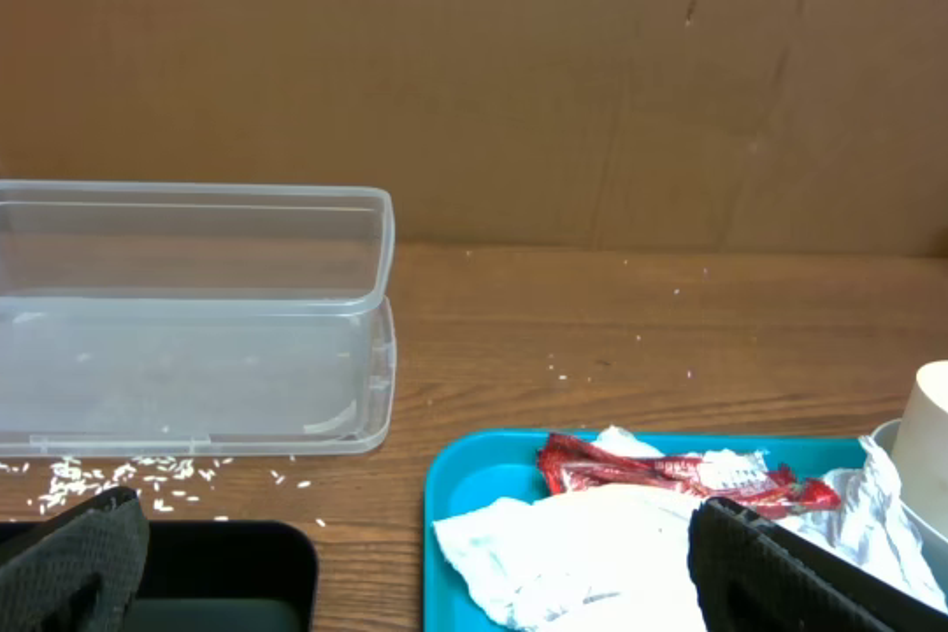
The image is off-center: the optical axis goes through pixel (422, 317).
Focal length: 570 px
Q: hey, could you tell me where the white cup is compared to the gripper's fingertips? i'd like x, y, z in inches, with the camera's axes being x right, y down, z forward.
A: (9.0, 1.0, 6.0)
